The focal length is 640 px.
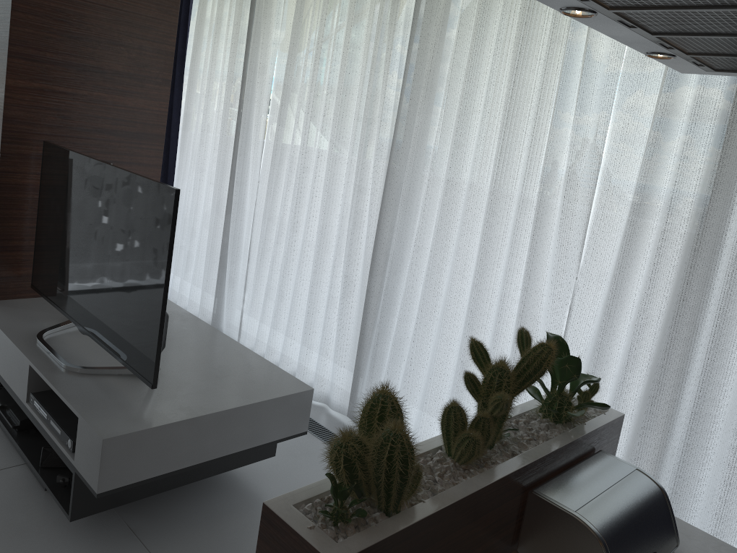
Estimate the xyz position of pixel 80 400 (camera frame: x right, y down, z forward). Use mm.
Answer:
(-999, 428, 2262)

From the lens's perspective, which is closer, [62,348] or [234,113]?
[62,348]

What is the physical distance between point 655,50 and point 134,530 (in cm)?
234

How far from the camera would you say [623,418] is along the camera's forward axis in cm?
170

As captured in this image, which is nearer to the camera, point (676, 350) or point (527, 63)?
point (676, 350)

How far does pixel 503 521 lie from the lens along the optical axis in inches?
52.8

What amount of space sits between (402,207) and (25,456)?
1.89 m

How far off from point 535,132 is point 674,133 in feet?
1.77

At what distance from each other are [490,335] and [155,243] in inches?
58.9

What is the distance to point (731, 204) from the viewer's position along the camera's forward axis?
2.16m

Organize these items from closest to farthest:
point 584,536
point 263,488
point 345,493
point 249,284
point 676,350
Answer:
point 345,493
point 584,536
point 676,350
point 263,488
point 249,284

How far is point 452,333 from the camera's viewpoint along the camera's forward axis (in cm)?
301

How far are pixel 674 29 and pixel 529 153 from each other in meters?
1.73

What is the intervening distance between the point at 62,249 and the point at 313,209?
4.51ft

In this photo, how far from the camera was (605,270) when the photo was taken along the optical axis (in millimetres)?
2495

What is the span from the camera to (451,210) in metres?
2.94

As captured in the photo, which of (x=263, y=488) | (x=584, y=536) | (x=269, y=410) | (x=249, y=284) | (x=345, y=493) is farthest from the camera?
(x=249, y=284)

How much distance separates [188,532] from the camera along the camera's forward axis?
2486 mm

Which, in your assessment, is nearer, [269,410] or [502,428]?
[502,428]

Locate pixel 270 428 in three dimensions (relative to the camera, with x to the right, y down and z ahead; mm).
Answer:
(-383, 590, 2559)

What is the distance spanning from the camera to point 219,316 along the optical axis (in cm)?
441

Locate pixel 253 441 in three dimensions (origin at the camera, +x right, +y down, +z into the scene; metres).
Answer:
(-0.44, 0.63, 2.51)

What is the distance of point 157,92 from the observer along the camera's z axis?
330 cm
